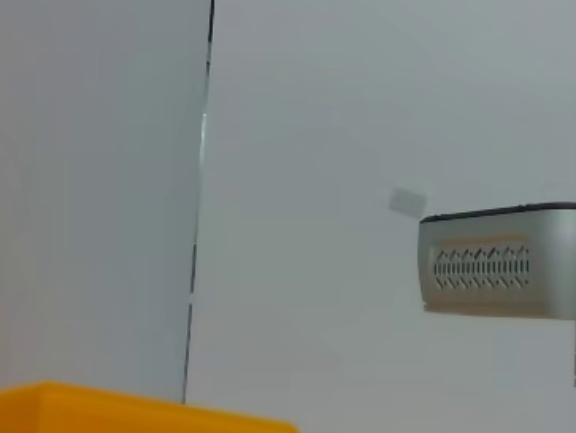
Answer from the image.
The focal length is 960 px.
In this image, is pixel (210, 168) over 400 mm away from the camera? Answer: yes
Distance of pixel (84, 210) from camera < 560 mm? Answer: no
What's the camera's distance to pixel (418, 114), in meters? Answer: Looks like 0.842 m.
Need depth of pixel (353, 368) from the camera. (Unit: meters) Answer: Roughly 0.857 m from the viewpoint.
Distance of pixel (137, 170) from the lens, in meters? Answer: Approximately 0.803 m.
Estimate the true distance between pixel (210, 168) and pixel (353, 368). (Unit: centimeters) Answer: I get 22.7 cm.
